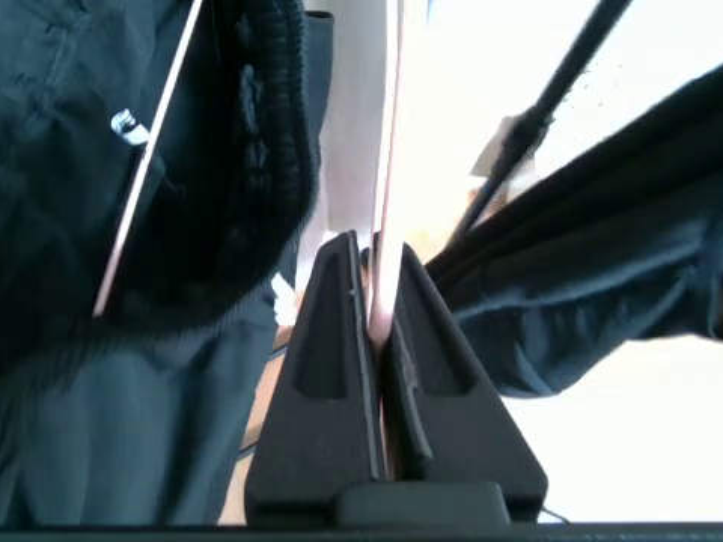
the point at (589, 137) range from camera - 132 centimeters
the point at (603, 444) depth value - 120 centimeters
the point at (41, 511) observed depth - 16 centimeters
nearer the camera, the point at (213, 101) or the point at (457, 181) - the point at (213, 101)
